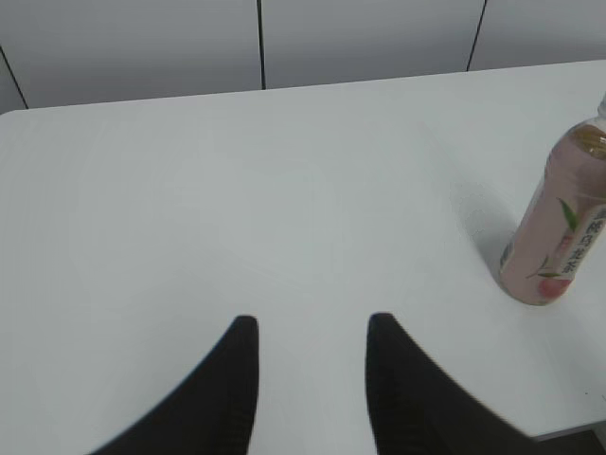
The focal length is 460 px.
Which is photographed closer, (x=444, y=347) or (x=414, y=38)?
(x=444, y=347)

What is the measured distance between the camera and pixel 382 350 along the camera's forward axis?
100mm

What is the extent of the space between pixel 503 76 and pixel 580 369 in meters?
0.511

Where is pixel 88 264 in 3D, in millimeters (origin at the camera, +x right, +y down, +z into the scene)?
(-217, 54, 475)

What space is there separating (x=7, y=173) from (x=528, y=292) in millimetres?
604

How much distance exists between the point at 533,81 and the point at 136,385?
71.0 centimetres

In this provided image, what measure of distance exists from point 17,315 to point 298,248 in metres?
0.271

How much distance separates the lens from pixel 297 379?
389 millimetres

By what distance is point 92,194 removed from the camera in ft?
1.809

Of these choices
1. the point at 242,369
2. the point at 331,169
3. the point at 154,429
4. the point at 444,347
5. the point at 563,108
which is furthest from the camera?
the point at 563,108

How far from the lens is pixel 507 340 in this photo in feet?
1.366

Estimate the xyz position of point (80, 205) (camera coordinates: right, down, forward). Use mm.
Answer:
(-255, -8, 539)

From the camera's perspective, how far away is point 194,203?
542 mm

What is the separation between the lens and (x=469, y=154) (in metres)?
0.609

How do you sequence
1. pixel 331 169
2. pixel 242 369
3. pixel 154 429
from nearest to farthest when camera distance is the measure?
pixel 154 429 → pixel 242 369 → pixel 331 169

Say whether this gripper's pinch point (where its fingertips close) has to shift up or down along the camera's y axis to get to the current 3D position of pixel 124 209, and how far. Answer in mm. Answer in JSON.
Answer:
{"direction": "up", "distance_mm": 37}

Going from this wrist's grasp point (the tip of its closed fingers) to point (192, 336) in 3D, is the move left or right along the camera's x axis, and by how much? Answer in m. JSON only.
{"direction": "left", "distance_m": 0.101}

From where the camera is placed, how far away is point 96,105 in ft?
2.274

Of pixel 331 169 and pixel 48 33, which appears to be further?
pixel 48 33

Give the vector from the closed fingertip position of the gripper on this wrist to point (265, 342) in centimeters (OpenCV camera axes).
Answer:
(-3.6, 8.0, 29.3)

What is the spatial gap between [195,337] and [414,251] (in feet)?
0.774

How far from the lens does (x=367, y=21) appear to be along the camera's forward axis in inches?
30.32

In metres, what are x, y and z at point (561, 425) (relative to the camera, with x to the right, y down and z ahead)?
(0.200, 0.165, 0.364)

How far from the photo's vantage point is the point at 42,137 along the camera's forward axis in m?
0.635

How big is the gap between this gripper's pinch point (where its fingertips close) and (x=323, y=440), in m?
0.273

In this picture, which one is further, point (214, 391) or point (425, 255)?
point (425, 255)

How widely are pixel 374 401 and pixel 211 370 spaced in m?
0.042
